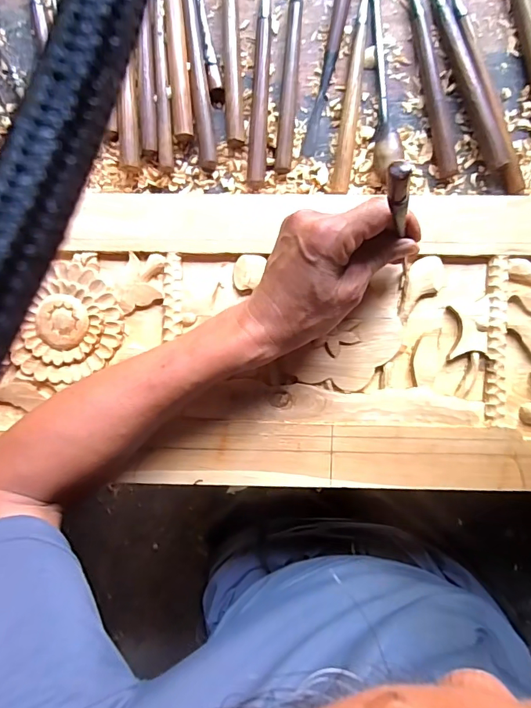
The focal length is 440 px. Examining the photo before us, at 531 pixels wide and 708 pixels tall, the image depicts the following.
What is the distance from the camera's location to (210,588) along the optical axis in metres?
0.532

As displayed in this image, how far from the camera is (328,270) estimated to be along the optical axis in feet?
0.981

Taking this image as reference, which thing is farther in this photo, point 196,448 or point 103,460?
point 196,448

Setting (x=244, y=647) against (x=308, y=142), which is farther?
(x=308, y=142)

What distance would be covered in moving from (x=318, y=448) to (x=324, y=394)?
0.048 metres

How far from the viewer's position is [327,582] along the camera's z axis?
39.2 centimetres

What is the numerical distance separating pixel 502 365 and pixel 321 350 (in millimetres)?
159

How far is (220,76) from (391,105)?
0.169 m

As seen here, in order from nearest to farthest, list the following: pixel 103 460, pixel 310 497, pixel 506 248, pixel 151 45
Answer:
pixel 103 460, pixel 506 248, pixel 151 45, pixel 310 497

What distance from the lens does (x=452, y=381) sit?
15.28 inches

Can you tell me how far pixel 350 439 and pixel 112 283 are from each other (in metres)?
0.252

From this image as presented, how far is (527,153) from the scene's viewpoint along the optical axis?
426 mm

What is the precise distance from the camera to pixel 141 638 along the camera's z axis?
89.1 centimetres

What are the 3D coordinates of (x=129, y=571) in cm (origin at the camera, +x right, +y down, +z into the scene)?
(-28.1, 45.1, 90.4)

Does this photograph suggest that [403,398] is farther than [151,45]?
No

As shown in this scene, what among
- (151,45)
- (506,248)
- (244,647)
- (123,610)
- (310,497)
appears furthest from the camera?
(123,610)

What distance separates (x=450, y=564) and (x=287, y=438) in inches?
11.18

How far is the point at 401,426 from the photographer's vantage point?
0.382 metres

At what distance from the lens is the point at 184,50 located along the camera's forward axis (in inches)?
16.60

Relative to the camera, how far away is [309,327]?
12.43 inches

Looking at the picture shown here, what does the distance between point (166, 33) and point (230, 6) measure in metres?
0.067

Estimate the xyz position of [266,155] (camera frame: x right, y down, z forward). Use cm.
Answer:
(0.0, -19.3, 42.7)

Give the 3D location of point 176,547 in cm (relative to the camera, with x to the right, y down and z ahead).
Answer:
(-18.5, 40.3, 90.8)
